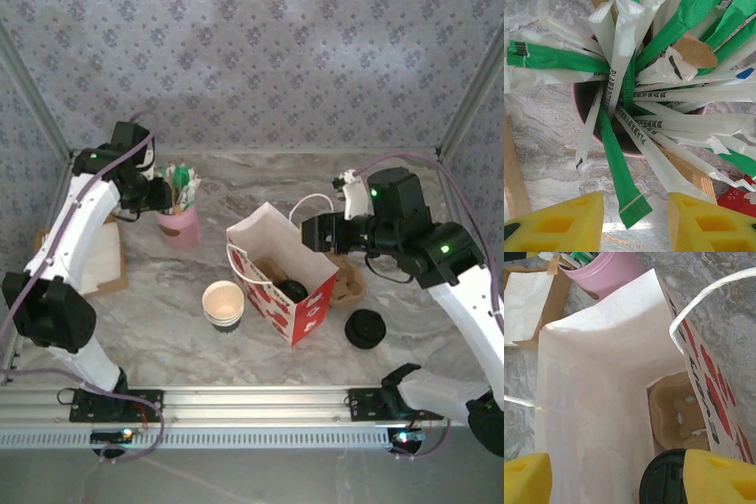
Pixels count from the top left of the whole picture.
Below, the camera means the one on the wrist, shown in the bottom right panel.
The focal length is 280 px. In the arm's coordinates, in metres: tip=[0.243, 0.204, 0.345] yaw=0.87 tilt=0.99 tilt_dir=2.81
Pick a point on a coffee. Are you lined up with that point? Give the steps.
Coffee: at (665, 496)
Where the gripper would land if lowered vertically: (742, 482)
Offset right in the picture ≈ -0.055 m
Offset up in the picture ≈ -0.012 m
Picture right, in the arm's axes = (cos(yaw), sin(yaw)) = (cos(0.87), sin(0.87)) = (0.645, 0.764)
Picture up, in the arm's axes = (-sin(yaw), cos(yaw)) = (-0.764, 0.645)
Move = offset right × picture right + offset up × picture up = -0.055 × (0.645, 0.764) + (-0.012) × (-0.764, 0.645) = (-0.026, -0.050) m
Target = tip + move = (0.243, 0.204) + (-0.026, -0.050) = (0.217, 0.154) m
Length of the move = √((-0.026)² + (-0.050)²) = 0.056 m
Lined up (within 0.02 m)? 0.056 ≥ 0.02, so no
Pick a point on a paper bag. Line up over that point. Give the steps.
Paper bag: at (593, 401)
Where the gripper would land if lowered vertically: (742, 482)
Offset right in the picture ≈ -0.104 m
Offset up in the picture ≈ 0.076 m
Picture right, in the arm's axes = (cos(yaw), sin(yaw)) = (cos(0.87), sin(0.87)) = (0.645, 0.764)
Picture up, in the arm's axes = (-sin(yaw), cos(yaw)) = (-0.764, 0.645)
Move = offset right × picture right + offset up × picture up = -0.104 × (0.645, 0.764) + 0.076 × (-0.764, 0.645) = (-0.125, -0.030) m
Target = tip + move = (0.243, 0.204) + (-0.125, -0.030) = (0.118, 0.174) m
Length of the move = √((-0.125)² + (-0.030)²) = 0.129 m
Lined up before the move (within 0.02 m)? 0.129 ≥ 0.02, so no
